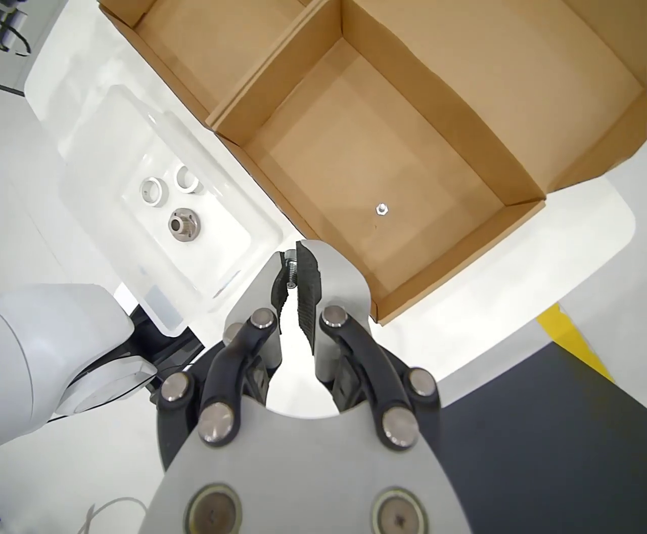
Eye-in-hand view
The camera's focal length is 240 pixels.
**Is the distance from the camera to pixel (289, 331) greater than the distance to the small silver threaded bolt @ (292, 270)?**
Yep

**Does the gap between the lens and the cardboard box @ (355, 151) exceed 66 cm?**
Nope

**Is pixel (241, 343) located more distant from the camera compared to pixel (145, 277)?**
Nope

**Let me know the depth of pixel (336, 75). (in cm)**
32.1

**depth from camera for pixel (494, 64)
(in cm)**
23.1

